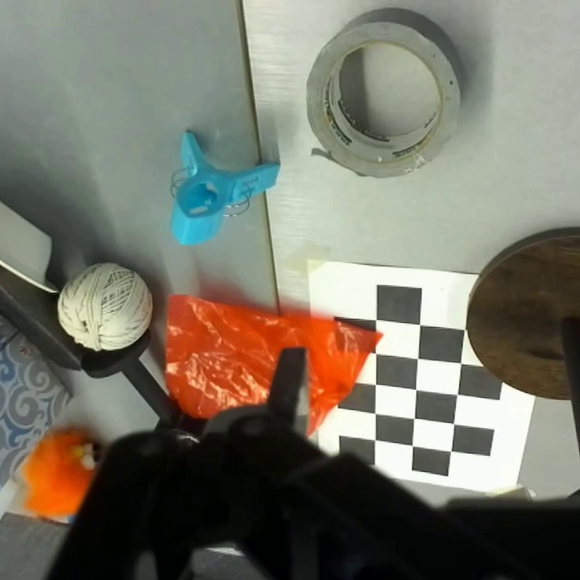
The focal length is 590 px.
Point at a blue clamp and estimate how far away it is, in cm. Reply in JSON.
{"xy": [213, 190], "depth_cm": 42.6}
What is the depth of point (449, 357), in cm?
55.2
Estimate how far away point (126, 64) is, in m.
0.459
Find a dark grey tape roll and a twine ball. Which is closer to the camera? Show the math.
Dark grey tape roll: at (378, 155), depth ≈ 42.1 cm
Twine ball: at (106, 296), depth ≈ 52.2 cm
Depths: 42.1 < 52.2
Closer: dark grey tape roll
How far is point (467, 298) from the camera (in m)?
0.514
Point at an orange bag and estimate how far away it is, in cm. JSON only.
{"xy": [228, 341], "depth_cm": 56.2}
